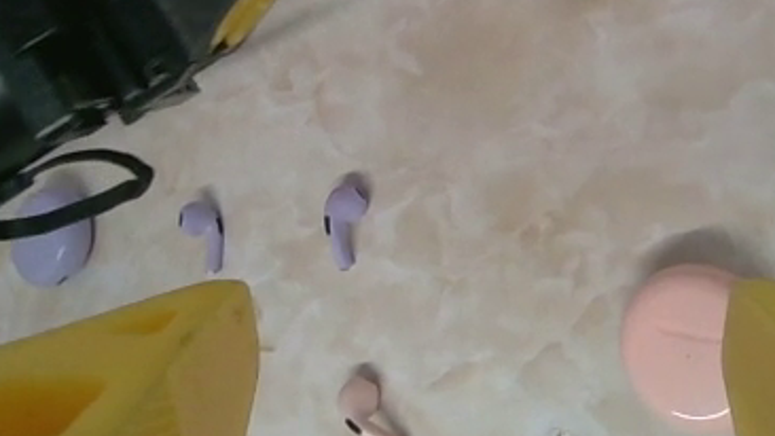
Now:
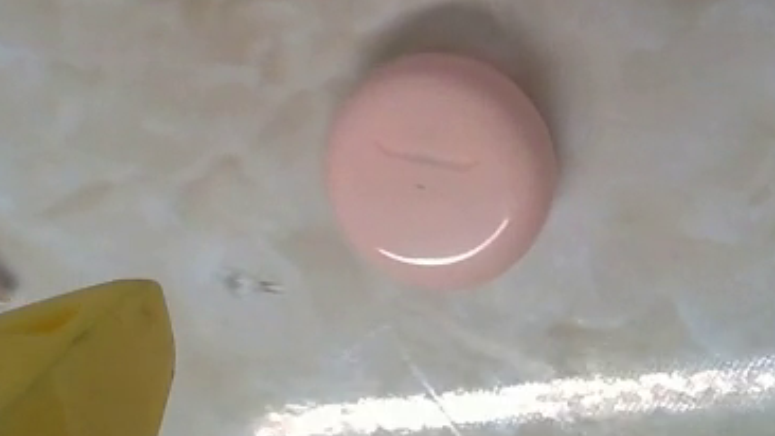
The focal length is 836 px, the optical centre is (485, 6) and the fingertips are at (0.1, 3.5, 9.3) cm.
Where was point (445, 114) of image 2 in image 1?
[702, 305]
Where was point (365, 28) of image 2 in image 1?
[642, 249]
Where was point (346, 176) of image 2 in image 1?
[636, 352]
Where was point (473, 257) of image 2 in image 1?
[729, 412]
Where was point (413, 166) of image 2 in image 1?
[683, 341]
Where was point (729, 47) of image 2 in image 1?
out of view
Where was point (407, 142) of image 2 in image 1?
[678, 324]
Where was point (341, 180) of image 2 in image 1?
[633, 356]
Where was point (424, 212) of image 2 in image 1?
[692, 377]
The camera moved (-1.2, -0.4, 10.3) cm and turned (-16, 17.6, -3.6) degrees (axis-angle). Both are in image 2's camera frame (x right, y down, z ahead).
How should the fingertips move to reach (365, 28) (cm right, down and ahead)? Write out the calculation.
Same point in image 1: (642, 249)
Lens distortion: small, but the point shifts too little to triangulate reliably
Estimated depth: about 18.7 cm
Right of the camera = (x - centre x) * depth / focal length = (365 - 485) * 18.7 / 836 = -2.7 cm
Down from the camera = (y - centre y) * depth / focal length = (28 - 6) * 18.7 / 836 = 0.5 cm
From the fingertips = (right, down, depth) - fingertips = (-2.7, 0.5, 18.7) - (0.1, 3.5, 9.3) = (-2.8, -3.0, 9.4) cm
Would the fingertips close on that exact spot? no
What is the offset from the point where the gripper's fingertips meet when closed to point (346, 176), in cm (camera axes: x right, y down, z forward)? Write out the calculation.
Same point in image 1: (636, 352)
Lens distortion: small
With the camera's turn undone = (636, 352) rotated by (16, -17.6, 3.6) degrees = (361, 99)
Parallax in y = 99 - 176 = -77 px
Pixels from centre = 99 - 6 = 93 px
Depth = (focal length * move down - pixels from centre * move ahead) / parallax = (836 * (-0.4) - 93 * 10.3) / (-77) = (-334.4 - 957.9) / (-77) = -1292.3 / (-77) = 16.8 cm
Right of the camera = (x - centre x) * depth / focal length = (346 - 485) * 16.8 / 836 = -2.8 cm
Down from the camera = (y - centre y) * depth / focal length = (176 - 6) * 16.8 / 836 = 3.4 cm
From the fingertips = (right, down, depth) - fingertips = (-2.8, 3.4, 16.8) - (0.1, 3.5, 9.3) = (-2.9, -0.1, 7.5) cm
Would the fingertips close on that exact spot? no
